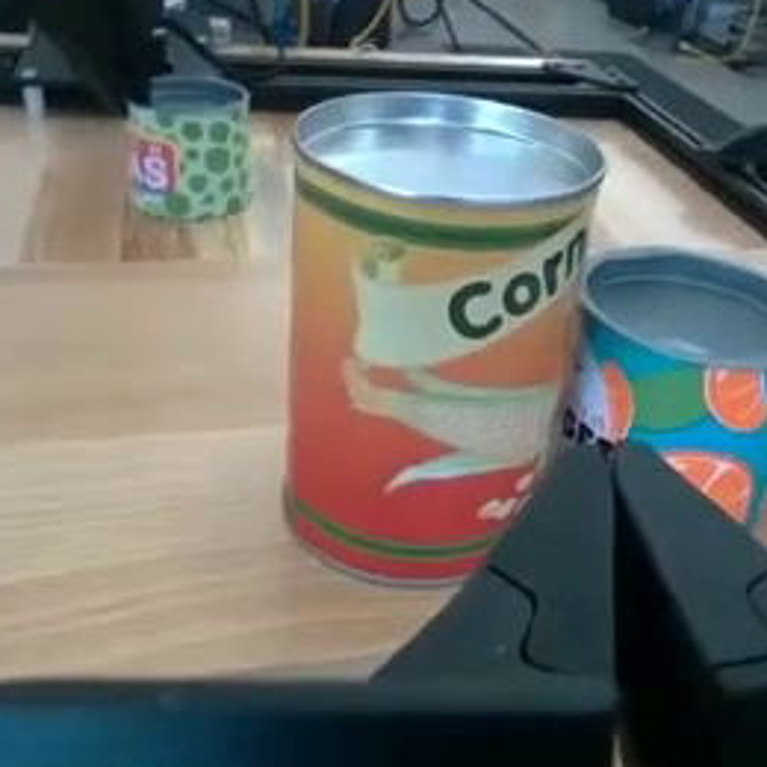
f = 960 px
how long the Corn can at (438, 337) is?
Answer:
0.116 metres
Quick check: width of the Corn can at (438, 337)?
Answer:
0.062 metres
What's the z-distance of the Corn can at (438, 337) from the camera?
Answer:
0.197 metres
